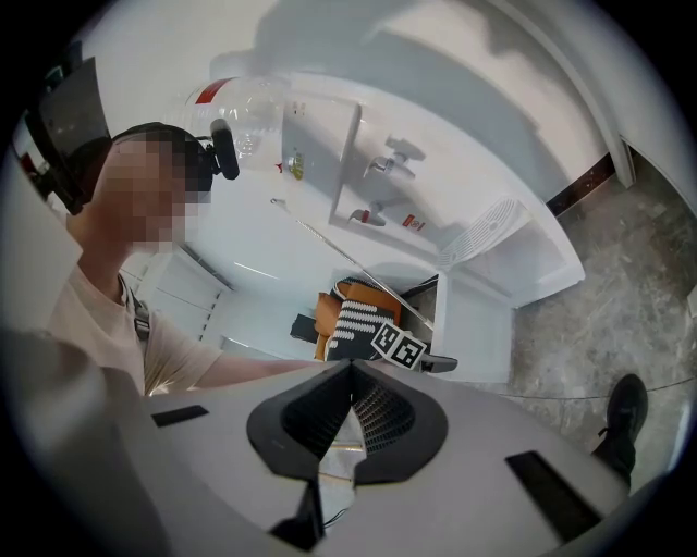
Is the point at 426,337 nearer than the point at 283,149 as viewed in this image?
No

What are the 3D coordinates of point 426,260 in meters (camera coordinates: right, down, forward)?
(0.190, -0.048, 0.393)

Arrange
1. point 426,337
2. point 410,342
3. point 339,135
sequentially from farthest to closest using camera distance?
point 426,337 > point 410,342 > point 339,135

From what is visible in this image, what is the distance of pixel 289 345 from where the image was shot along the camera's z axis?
2.984 meters

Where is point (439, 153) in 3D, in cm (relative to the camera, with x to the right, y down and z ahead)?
(13.5, -19.3, 19.8)

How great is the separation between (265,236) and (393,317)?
1.028 metres

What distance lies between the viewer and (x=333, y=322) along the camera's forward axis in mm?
1249

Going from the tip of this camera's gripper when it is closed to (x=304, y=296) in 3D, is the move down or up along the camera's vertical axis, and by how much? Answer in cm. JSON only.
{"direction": "down", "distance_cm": 17.9}

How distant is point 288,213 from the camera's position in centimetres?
78.5

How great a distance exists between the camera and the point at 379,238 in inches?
14.78

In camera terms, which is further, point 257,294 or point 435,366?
point 257,294

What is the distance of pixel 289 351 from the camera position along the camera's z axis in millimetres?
2955

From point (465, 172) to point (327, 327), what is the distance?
1.385 metres

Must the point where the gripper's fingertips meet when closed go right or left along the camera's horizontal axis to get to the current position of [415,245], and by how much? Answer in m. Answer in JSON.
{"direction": "right", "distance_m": 0.167}

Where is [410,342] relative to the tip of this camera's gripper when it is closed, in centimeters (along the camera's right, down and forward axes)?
(11.8, 6.6, 18.4)

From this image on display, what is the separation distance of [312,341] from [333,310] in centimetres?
167.6

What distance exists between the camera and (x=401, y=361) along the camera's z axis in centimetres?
28.8

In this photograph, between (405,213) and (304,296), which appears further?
(304,296)

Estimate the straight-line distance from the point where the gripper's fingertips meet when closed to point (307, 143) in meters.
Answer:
0.287

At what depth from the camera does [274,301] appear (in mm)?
3148

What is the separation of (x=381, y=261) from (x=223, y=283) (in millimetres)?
3243

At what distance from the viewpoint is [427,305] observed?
1088mm

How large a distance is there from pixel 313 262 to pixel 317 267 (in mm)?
59

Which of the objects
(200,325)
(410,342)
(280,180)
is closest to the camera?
(410,342)

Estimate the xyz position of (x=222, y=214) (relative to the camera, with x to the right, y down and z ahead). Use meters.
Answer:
(-0.875, -0.443, 0.913)

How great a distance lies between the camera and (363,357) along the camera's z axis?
0.920 meters

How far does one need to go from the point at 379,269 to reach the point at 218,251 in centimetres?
177.5
